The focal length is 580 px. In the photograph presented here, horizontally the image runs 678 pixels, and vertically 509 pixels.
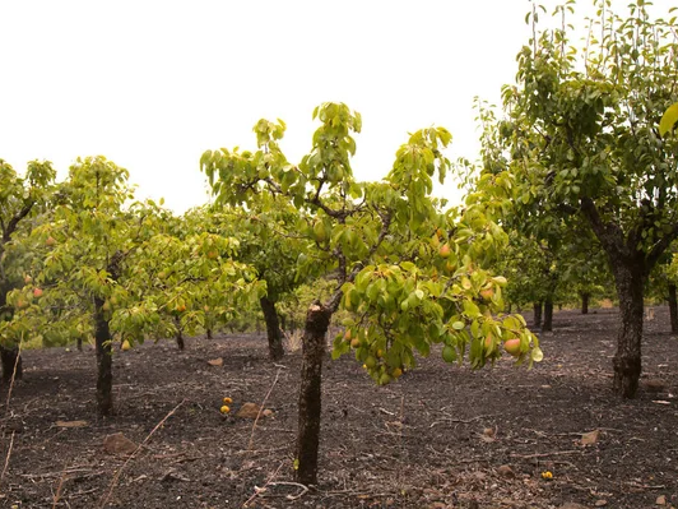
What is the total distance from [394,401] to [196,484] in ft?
14.2

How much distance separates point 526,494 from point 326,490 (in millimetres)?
1779

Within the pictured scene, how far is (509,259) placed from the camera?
17809mm

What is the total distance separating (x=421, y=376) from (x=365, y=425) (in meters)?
4.07

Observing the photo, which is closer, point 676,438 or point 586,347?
point 676,438

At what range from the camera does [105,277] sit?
630 centimetres

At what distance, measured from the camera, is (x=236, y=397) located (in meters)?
9.44

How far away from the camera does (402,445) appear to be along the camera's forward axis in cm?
652

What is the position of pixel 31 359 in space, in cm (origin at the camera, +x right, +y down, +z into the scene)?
(-845, 287, 1583)

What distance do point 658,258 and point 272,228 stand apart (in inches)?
249

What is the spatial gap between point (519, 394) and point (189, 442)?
5.36 m

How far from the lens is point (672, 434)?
6852 millimetres

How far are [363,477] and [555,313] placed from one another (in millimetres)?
32715

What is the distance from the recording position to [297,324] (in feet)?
82.6

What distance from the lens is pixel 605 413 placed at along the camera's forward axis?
25.6 ft

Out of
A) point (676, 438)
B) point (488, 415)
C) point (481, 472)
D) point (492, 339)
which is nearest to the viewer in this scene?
point (492, 339)

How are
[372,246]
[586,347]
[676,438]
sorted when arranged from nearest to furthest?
[372,246]
[676,438]
[586,347]

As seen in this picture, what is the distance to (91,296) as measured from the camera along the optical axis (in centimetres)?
725

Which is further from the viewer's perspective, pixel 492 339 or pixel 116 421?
pixel 116 421

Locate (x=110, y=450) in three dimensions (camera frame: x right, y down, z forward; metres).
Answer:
(-2.45, 2.10, 6.19)

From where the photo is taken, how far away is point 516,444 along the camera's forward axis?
6.65 meters

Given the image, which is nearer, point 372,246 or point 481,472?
point 372,246

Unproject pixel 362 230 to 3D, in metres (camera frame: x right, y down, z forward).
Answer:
(0.18, -0.19, 4.53)
